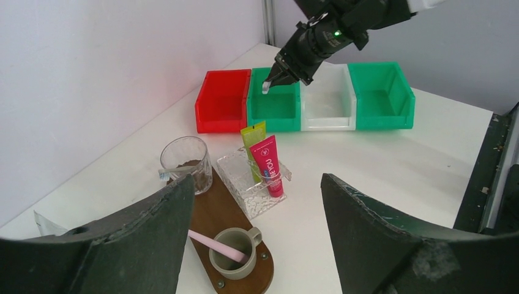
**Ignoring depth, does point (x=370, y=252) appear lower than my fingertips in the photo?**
Yes.

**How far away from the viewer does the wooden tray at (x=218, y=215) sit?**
47.7 cm.

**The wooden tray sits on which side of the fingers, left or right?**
Left.

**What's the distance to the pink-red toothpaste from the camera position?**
42.3 cm.

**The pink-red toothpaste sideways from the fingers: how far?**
0.7 cm right.

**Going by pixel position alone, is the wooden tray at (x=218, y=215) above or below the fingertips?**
Below.

